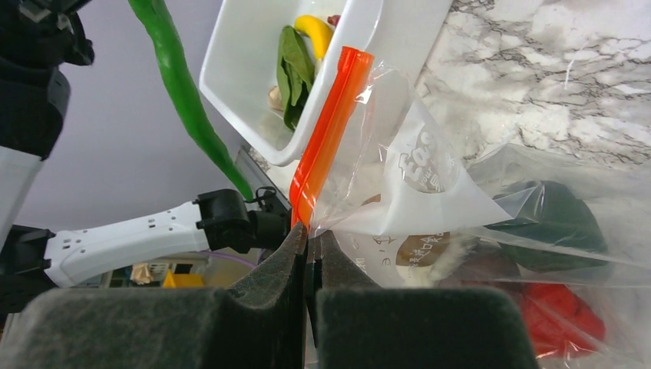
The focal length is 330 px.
**Has point (593, 87) got more than 60 centimeters of space between it and the camera?**
No

**Has point (67, 30) got more than 50 centimeters of space between it and the camera?**
No

**Has point (282, 203) got more than 30 centimeters of space between it and the camera?**
Yes

